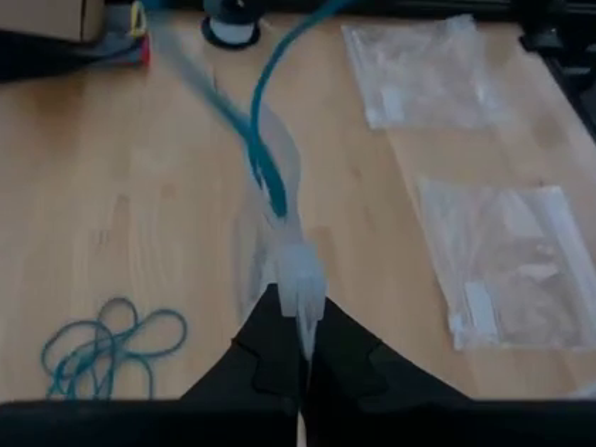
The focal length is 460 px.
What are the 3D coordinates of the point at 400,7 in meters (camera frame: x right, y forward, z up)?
(0.126, 0.583, 0.268)

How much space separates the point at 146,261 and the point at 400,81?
1.139 feet

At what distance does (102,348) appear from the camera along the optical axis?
315 millimetres

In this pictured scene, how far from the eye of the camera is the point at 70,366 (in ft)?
0.998

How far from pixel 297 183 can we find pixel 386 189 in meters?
0.090

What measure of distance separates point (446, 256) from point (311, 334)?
361mm

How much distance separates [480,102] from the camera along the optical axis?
1.760ft

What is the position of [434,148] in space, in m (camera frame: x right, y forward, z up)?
(0.139, 0.487, 0.077)

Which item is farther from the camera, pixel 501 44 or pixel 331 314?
pixel 501 44

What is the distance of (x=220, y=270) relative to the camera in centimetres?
36.6

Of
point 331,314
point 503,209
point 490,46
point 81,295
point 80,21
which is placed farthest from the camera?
point 490,46

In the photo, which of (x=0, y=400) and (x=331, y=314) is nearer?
(x=331, y=314)

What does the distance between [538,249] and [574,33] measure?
390 mm

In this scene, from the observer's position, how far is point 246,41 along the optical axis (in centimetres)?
50.6

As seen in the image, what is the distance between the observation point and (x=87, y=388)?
0.300 m

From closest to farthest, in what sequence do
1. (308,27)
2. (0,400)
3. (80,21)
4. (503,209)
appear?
1. (0,400)
2. (80,21)
3. (503,209)
4. (308,27)

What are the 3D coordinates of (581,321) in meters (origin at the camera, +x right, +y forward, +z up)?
(0.240, 0.415, -0.084)

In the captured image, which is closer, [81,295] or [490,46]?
[81,295]

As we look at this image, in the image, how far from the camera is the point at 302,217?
1.342ft

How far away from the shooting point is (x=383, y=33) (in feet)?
1.864

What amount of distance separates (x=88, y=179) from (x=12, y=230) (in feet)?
0.243

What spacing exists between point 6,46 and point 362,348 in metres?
0.476

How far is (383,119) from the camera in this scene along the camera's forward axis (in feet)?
1.614
